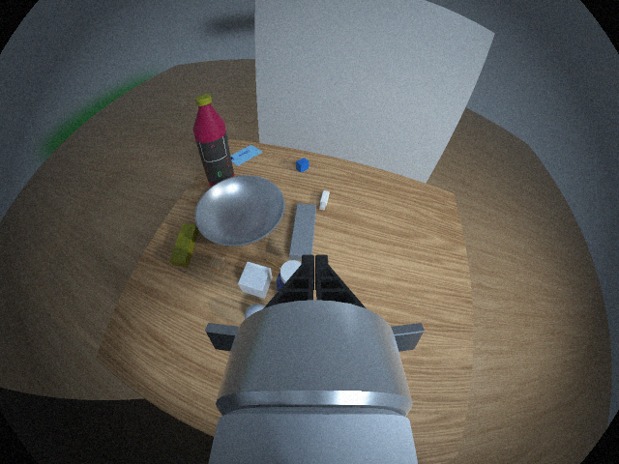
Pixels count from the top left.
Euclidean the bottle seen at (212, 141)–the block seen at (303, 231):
10.0 in
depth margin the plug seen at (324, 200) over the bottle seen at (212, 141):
3.4 in
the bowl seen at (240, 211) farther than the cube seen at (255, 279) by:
4.7 in
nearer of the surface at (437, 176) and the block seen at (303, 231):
the block seen at (303, 231)
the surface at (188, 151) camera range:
62.2 in
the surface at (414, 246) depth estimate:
17.2 in
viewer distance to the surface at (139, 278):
13.5 in
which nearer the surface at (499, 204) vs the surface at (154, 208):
the surface at (154, 208)
